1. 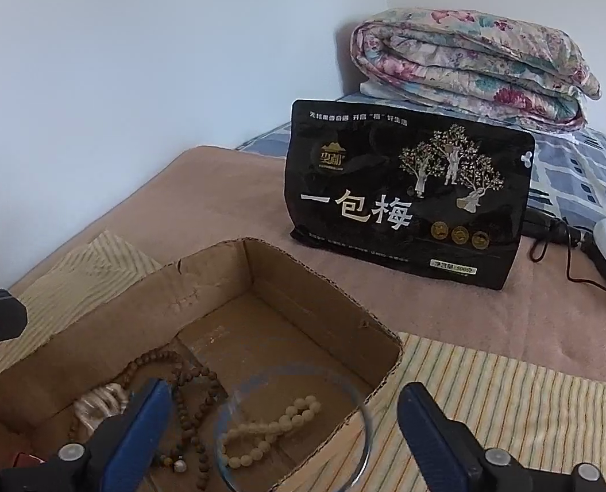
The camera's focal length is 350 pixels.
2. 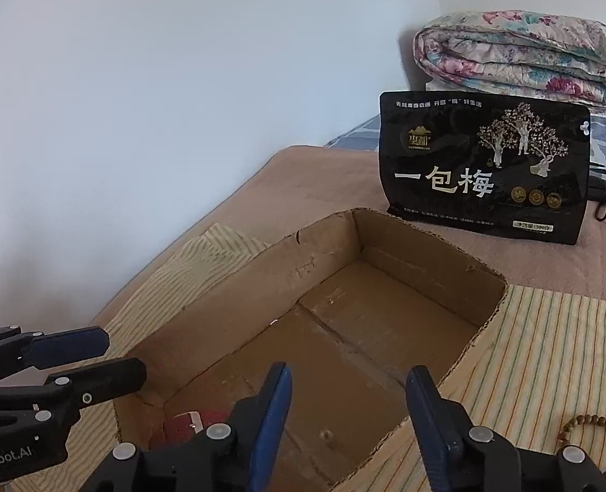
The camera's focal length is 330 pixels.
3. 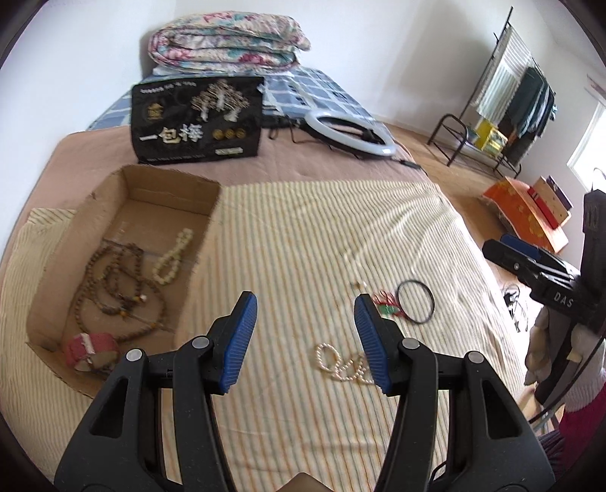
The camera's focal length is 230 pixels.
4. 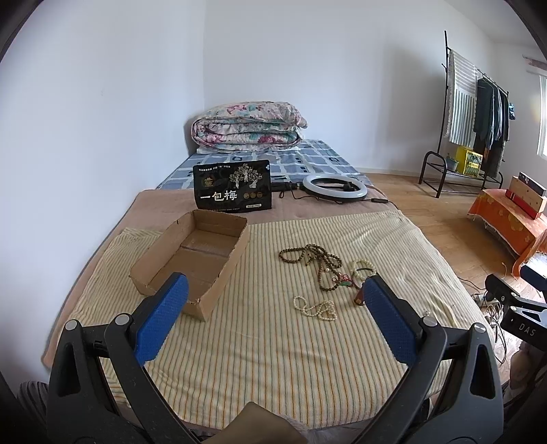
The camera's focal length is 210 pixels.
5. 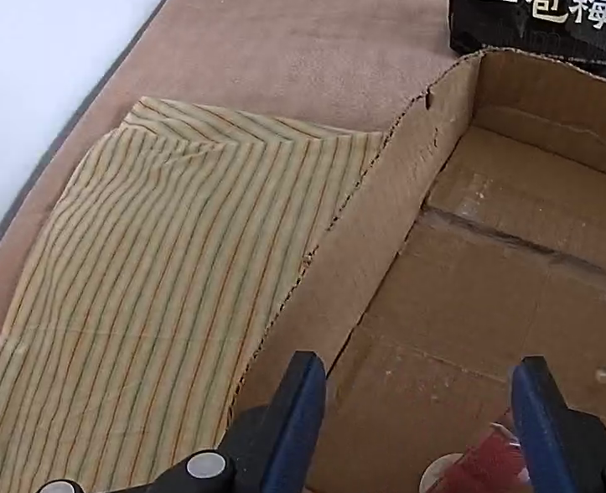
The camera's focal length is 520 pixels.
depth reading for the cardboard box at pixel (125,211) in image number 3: 0.255m
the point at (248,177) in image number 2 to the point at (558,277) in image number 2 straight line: 0.518m
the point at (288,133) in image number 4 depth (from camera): 1.293m
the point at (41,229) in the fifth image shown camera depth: 0.315m
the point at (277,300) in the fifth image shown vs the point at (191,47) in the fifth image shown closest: the point at (277,300) in the fifth image shown
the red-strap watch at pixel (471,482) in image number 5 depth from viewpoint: 0.143m
